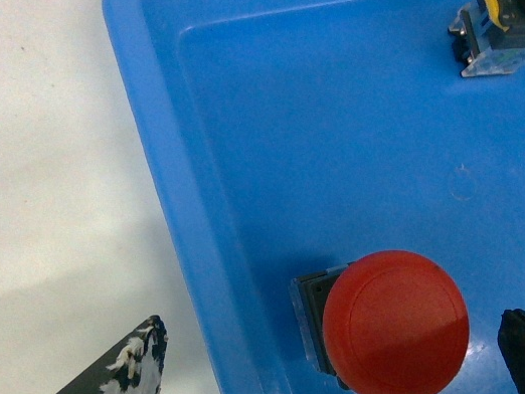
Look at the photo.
> In the tool frame, what is the left/right and up/down move toward the shallow blue tray at pixel (150, 138)? Round it.
6 centimeters to the left, 3 centimeters up
> is the gripper right of the red button at pixel (395, 326)
True or false?
False
> Still short of the shallow blue tray at pixel (150, 138) after the jaws advance 10 centimeters straight ahead? True or false?
False
